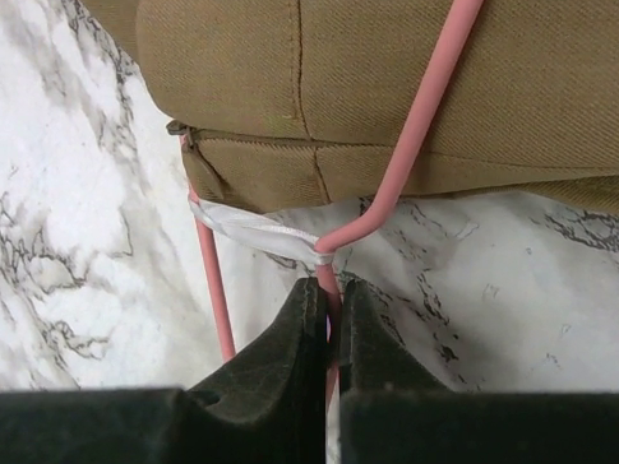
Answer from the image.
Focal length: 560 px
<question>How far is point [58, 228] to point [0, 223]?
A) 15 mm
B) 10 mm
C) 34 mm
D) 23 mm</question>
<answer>C)</answer>
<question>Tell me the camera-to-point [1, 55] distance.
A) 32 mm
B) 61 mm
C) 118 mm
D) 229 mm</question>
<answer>D)</answer>
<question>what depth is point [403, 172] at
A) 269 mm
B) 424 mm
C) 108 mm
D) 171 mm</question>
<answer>C)</answer>
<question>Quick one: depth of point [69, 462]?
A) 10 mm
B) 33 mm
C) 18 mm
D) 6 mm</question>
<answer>B)</answer>
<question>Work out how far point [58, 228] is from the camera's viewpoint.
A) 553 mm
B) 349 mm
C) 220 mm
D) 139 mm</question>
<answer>C)</answer>
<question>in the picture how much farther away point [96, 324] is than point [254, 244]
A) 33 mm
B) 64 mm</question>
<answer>B)</answer>
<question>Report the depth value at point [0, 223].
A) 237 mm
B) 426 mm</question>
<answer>A)</answer>
